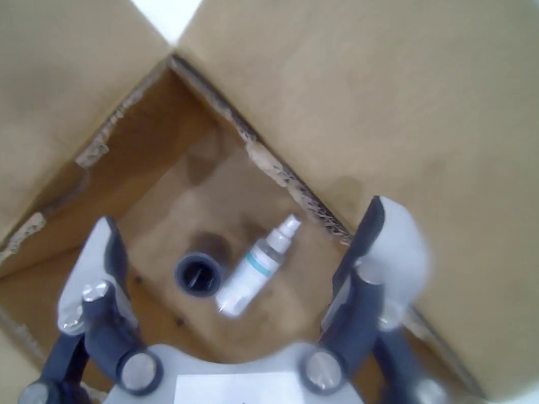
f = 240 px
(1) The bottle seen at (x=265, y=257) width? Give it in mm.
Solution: 38 mm.
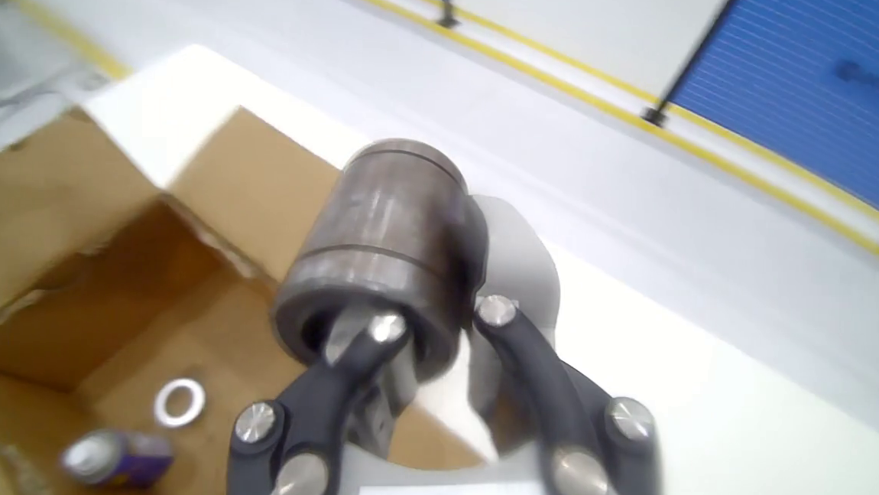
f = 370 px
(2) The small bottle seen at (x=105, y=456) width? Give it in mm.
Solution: 50 mm.
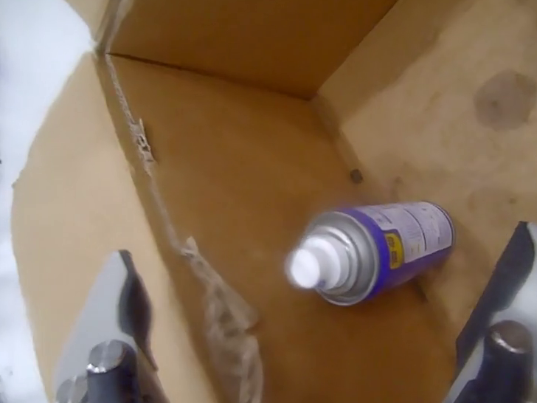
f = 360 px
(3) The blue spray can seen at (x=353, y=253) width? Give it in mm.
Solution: 38 mm.
